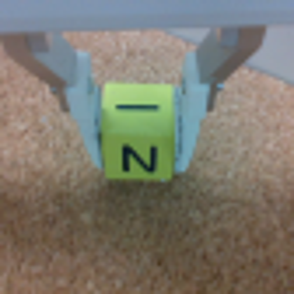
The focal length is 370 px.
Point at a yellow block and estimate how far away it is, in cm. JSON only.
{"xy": [138, 127], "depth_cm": 17.3}
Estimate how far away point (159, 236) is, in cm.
17.6
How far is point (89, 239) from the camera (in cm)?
17.3
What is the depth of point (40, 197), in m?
0.186
